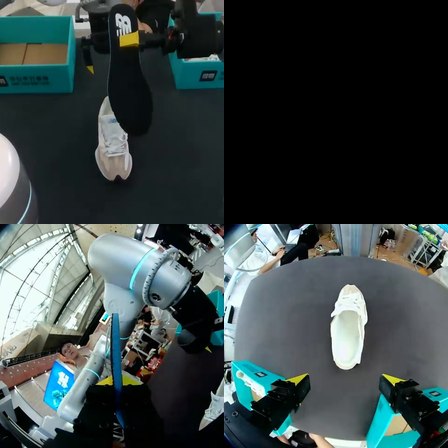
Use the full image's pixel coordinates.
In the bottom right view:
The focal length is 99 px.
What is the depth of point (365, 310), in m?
0.324
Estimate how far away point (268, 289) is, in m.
0.404
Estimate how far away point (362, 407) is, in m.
0.327
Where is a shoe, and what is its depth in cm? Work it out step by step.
Pixel: (347, 332)
Endpoints: (330, 326), (364, 328)
Size in the image = √((364 − 330)² + (328 − 326)²) = 34 px
Actual size ≈ 8.7 cm
Depth = focal length × actual size ÷ size in the image = 99 × 8.7 ÷ 34 = 25.3 cm
